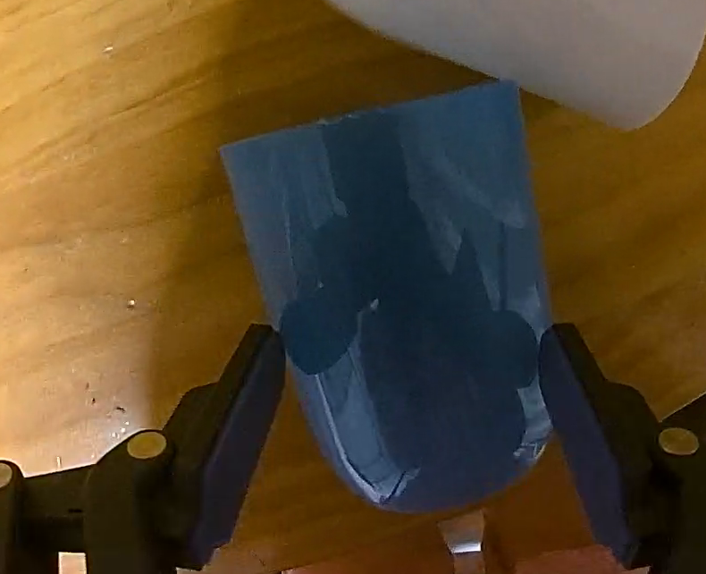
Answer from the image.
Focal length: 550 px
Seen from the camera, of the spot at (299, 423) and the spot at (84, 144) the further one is the spot at (299, 423).
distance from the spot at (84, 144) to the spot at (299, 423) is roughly 4.3 in
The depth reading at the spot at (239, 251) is 6.2 in.
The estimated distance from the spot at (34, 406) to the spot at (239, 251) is 3.7 in.
